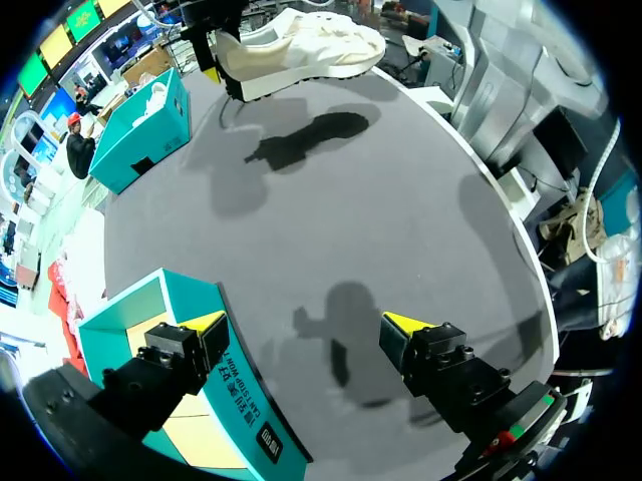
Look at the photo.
Input: So how far away from us is pixel [474, 278] in this picture? I need it in cm.
Output: I'd say 29.8 centimeters.
Input: So how far away from us is pixel [344, 352] in this picture? I need it in cm.
Output: I'd say 28.4 centimeters.
Input: So how far away from us is pixel [371, 393] in this picture? I need it in cm.
Output: I'd say 25.7 centimeters.
Input: So how far away from us is pixel [329, 382] in this picture? I need it in cm.
Output: I'd say 26.9 centimeters.
Input: So how far away from us is pixel [472, 253] in this picture? I need it in cm.
Output: I'd say 31.3 centimeters.
Input: So how far away from us is pixel [475, 269] in this picture? I need it in cm.
Output: I'd say 30.3 centimeters.
Input: Find the depth of pixel [298, 71]. I need it in cm.
Output: I'd estimate 24.2 centimeters.
Input: Next, the distance between pixel [371, 393] and pixel [344, 352]. I need it in cm.
Output: 8.8 centimeters
